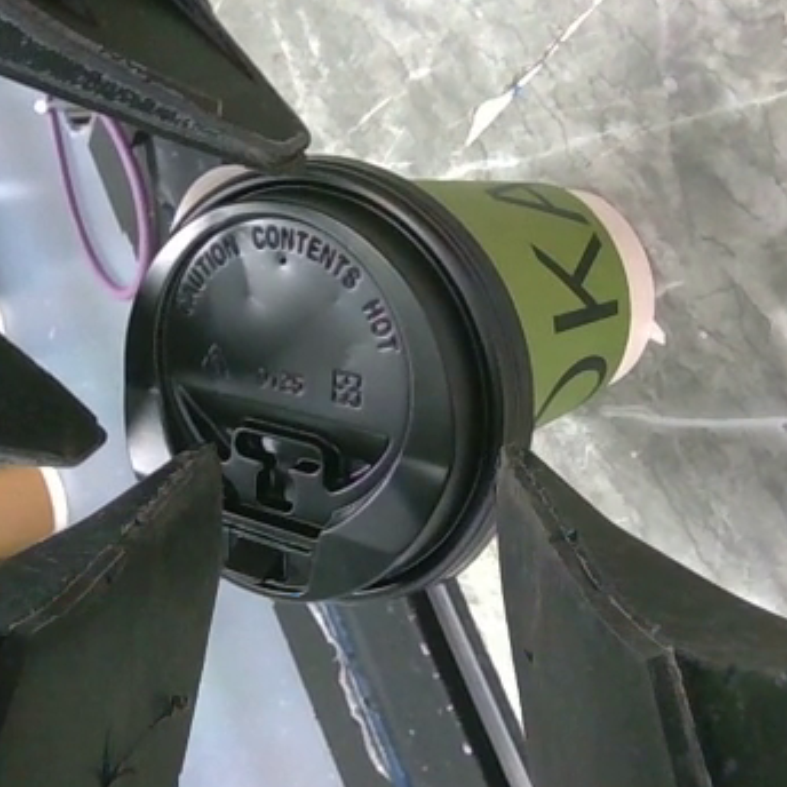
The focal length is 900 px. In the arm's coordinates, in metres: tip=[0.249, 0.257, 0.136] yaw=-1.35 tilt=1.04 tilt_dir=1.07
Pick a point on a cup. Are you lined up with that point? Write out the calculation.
Cup: pixel (355, 326)
Spot straight below the gripper: (412, 449)
Error right in the image ≈ -0.013 m
Error up in the image ≈ 0.019 m
Image right, in the arm's axes = (cos(yaw), sin(yaw)) = (cos(-1.35), sin(-1.35)) = (0.219, -0.976)
Image up, in the arm's axes = (-sin(yaw), cos(yaw)) = (0.976, 0.219)
Move = error right × image right + error up × image up = -0.013 × (0.219, -0.976) + 0.019 × (0.976, 0.219) = (0.016, 0.017) m
Target = tip + move = (0.249, 0.257) + (0.016, 0.017) = (0.265, 0.274) m
Distance to move = √(0.016² + 0.017²) = 0.023 m
Lined up (within 0.02 m)? 0.023 ≥ 0.02, so no
